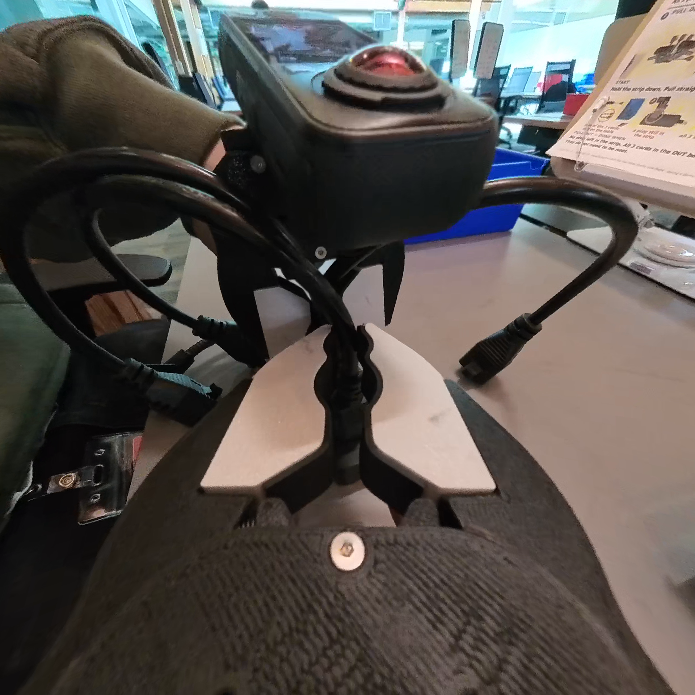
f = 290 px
How far off is point (212, 24) from whoever took this picture? No need to be exact. -> 467 cm
Is point (564, 22) in excess of 800 cm from the lens? Return a boolean. -> False
What's the length of the vector from point (70, 547) to point (395, 437)? No need to be exact. -> 24 cm
